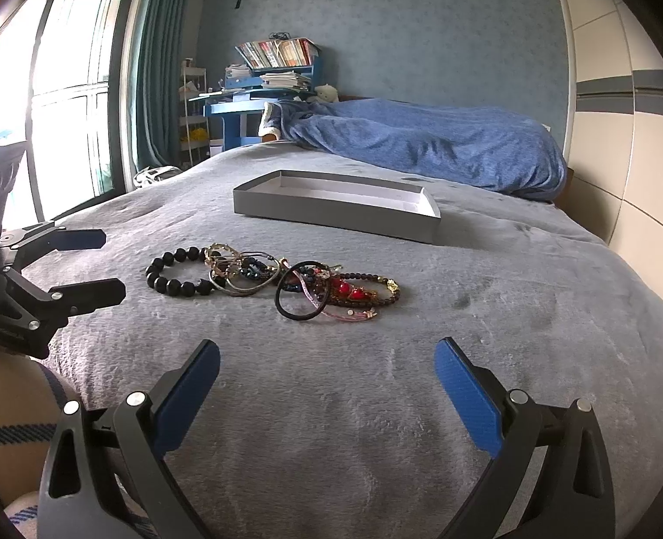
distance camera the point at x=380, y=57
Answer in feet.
4.7
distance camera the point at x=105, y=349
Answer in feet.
0.4
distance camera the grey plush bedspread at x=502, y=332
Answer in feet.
0.6
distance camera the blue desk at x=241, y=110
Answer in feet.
4.9
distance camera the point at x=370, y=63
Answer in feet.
4.9
